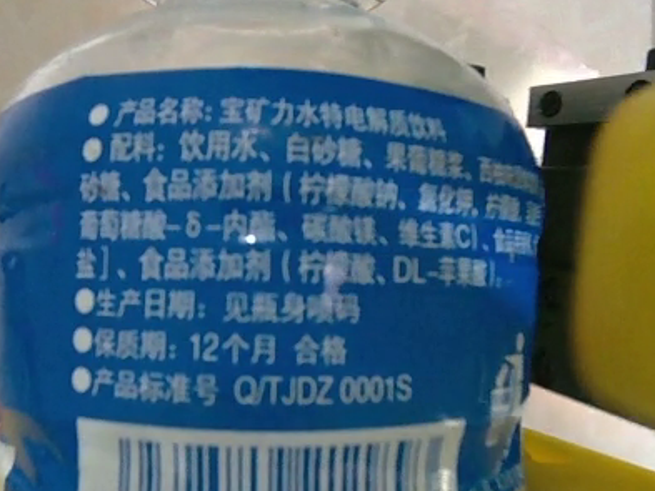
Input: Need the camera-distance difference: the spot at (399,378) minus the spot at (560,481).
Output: approximately -2.2 cm
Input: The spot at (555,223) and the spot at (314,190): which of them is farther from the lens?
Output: the spot at (555,223)
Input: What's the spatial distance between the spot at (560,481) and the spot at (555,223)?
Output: approximately 6.9 cm
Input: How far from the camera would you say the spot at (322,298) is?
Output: approximately 5.4 cm
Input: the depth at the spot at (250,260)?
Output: approximately 5.3 cm
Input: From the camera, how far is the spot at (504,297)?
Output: approximately 6.4 cm
